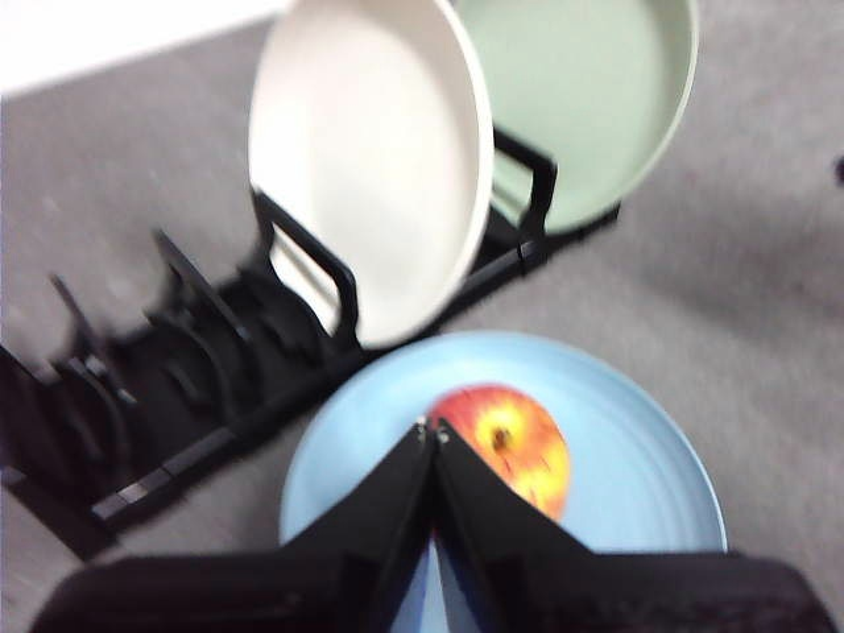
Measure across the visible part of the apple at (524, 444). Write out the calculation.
Physical span ≈ 6.3 cm
Endpoints: (455, 390), (569, 480)
Span in the image = √((569 - 455)² + (480 - 390)²) = 145 px
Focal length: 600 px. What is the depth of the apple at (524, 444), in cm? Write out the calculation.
Distance from the camera = focal length × physical span / span in the image = 600 × 6.3 / 145 = 26.1 cm
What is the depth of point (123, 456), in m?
0.30
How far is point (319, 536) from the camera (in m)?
0.08
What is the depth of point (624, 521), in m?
0.28
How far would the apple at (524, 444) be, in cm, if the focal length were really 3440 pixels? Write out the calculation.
Distance from the camera = focal length × physical span / span in the image = 3440 × 6.3 / 145 = 149.5 cm
